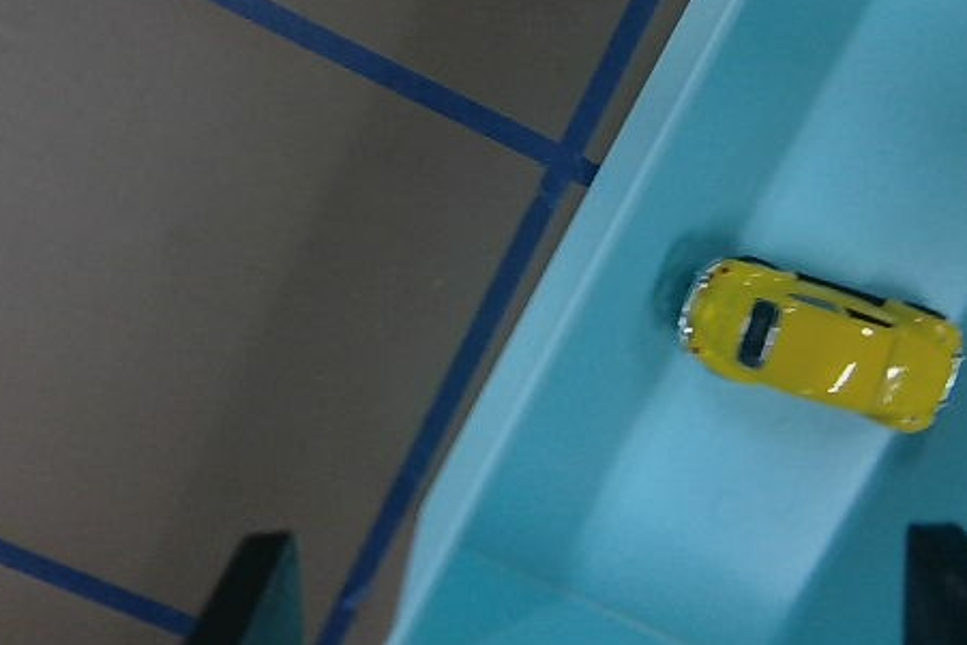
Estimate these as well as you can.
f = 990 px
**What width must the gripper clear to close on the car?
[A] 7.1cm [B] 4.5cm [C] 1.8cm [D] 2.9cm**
B

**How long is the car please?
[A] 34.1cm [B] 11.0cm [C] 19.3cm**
B

